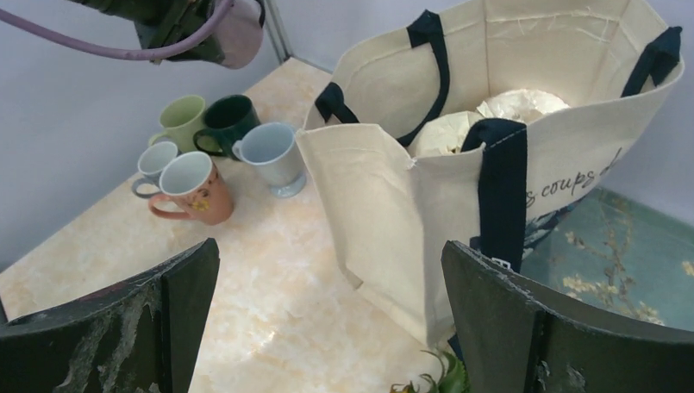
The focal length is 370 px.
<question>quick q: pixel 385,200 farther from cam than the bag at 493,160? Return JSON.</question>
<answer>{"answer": true}</answer>
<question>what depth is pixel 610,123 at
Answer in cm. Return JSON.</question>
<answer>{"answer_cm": 28.7}</answer>
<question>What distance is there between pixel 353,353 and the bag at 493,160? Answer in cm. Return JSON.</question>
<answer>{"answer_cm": 28.7}</answer>
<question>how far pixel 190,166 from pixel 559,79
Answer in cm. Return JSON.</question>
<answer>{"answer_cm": 51.3}</answer>
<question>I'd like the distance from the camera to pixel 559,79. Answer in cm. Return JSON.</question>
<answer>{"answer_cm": 44.0}</answer>
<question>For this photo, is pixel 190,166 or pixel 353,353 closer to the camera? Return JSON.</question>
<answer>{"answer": "pixel 353,353"}</answer>
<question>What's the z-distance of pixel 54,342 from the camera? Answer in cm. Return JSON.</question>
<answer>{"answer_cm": 6.1}</answer>
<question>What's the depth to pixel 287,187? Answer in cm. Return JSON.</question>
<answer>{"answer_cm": 60.3}</answer>
